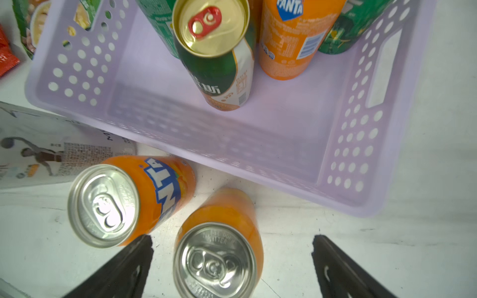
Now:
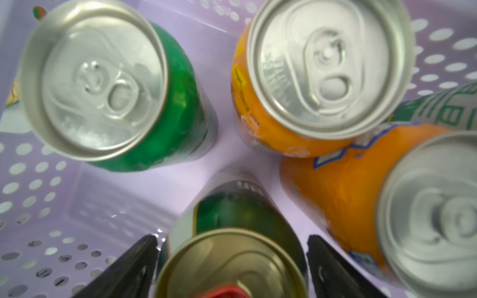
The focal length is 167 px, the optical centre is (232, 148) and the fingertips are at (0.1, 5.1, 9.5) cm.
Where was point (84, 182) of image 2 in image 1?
[118, 89]
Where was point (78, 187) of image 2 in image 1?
[114, 93]
